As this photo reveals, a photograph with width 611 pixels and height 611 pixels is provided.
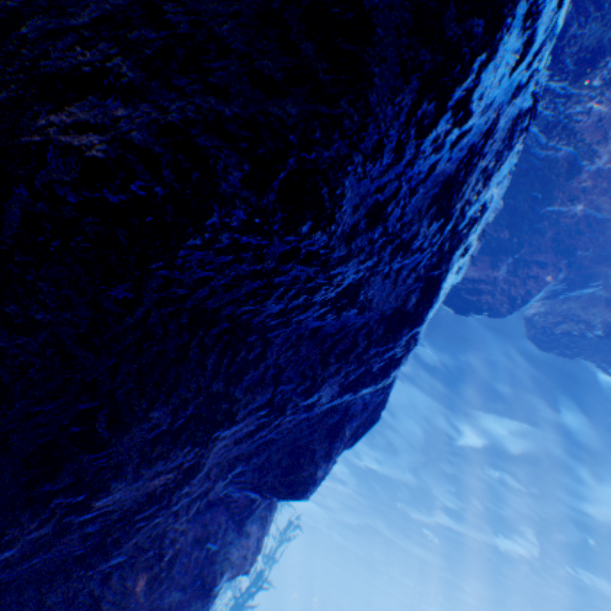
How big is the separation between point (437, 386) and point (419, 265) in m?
13.8

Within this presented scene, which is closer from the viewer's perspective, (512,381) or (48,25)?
(48,25)

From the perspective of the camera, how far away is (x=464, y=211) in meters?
2.34

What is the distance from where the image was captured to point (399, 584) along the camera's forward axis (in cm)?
4491

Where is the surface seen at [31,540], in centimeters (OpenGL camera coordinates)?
(-122, -106, -212)

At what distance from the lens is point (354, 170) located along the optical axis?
4.92ft

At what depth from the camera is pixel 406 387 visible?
16.4 m

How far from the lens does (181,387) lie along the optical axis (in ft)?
6.55

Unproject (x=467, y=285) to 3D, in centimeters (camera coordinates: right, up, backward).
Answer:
(271, 31, -760)

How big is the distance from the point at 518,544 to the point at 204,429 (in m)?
25.6

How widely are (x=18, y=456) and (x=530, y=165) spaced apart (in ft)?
21.5

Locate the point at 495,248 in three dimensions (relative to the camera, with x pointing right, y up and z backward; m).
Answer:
(3.07, 0.91, -7.37)

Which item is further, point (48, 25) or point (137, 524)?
point (137, 524)

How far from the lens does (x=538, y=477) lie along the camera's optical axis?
16553mm

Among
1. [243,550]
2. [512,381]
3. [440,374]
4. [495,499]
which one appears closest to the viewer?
[243,550]

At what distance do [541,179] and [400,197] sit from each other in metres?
5.49

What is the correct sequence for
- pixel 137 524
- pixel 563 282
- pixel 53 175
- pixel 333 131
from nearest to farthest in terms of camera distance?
pixel 53 175 < pixel 333 131 < pixel 137 524 < pixel 563 282

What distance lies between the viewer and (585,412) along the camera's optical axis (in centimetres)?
1264

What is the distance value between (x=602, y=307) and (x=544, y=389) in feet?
19.4

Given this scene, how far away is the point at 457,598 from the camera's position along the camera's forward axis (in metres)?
37.7

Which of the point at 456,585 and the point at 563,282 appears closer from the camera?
the point at 563,282

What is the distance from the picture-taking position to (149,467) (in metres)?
2.23

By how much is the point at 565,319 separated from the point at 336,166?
27.8ft
